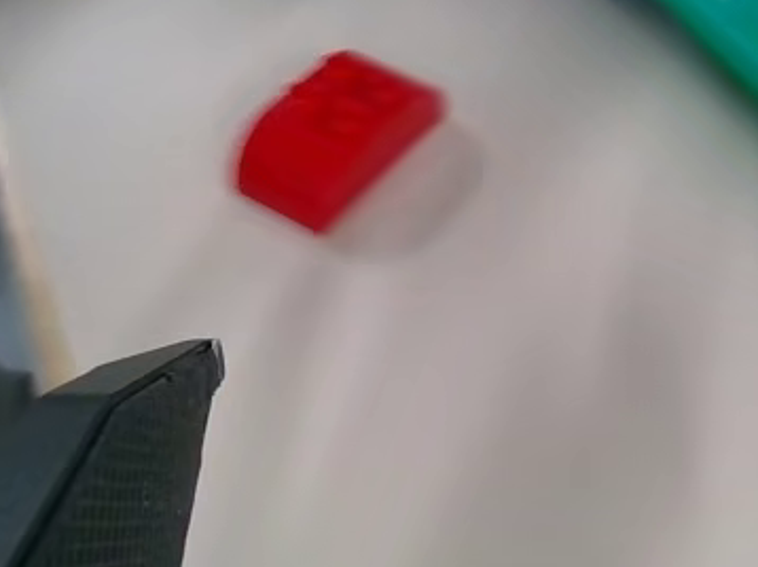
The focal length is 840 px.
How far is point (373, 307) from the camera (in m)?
0.22
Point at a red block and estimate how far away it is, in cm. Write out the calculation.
Position in the image: (348, 119)
Endpoints: (262, 202), (397, 73)
Size in the image = √((397 − 262)² + (202 − 73)²) = 187 px
True size ≈ 5.3 cm
Distance from the camera = focal length × true size ÷ size in the image = 840 × 5.3 ÷ 187 = 23.8 cm
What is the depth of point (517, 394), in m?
0.21
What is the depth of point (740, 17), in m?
0.24
